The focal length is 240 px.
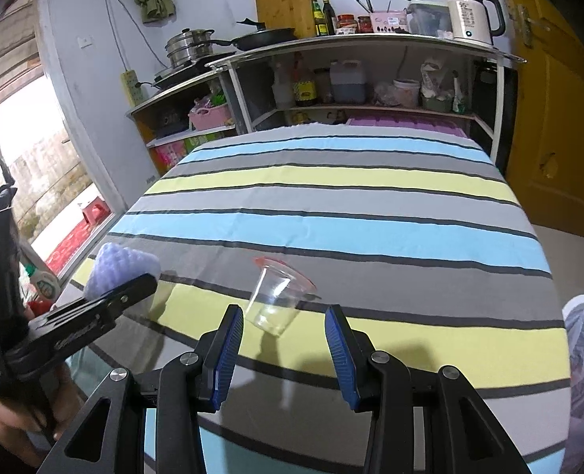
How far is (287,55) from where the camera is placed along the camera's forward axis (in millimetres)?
915

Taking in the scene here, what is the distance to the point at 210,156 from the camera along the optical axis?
1.405ft

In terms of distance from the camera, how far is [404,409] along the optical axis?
0.049 metres

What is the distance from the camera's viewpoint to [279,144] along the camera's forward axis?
1.284ft

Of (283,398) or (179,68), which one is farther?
(179,68)

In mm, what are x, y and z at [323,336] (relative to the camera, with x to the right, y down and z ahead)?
(21, 64, 149)

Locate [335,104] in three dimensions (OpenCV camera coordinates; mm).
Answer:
(207, -622, 1010)

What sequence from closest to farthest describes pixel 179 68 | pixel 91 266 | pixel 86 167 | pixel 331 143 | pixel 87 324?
pixel 87 324
pixel 91 266
pixel 331 143
pixel 179 68
pixel 86 167

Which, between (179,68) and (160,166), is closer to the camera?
(179,68)

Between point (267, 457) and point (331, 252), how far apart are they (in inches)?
6.29

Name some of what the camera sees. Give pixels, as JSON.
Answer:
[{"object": "kettle", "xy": [473, 13]}, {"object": "yellow door", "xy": [552, 103]}, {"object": "clear plastic cup", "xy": [273, 301]}, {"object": "grey bag", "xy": [583, 365]}, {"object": "window", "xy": [26, 163]}]

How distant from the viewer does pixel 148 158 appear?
122.7 cm

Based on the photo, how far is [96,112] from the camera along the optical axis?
823 millimetres

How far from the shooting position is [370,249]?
0.639ft

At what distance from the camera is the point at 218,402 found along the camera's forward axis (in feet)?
0.203

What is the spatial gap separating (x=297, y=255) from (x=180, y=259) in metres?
0.121

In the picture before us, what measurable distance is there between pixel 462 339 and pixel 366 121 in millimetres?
1059

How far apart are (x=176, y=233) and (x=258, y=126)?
2.995 feet
